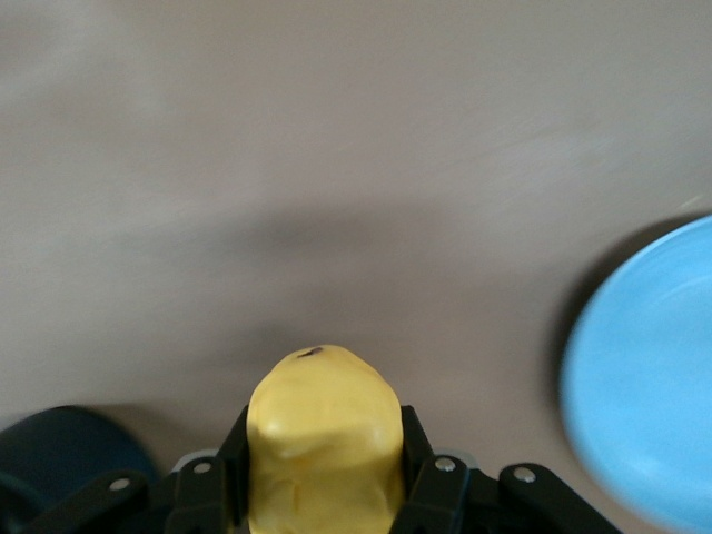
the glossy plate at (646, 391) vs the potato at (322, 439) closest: the potato
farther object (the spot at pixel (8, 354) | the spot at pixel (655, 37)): the spot at pixel (8, 354)
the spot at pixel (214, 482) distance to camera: 0.108 m
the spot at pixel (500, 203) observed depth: 0.271 m
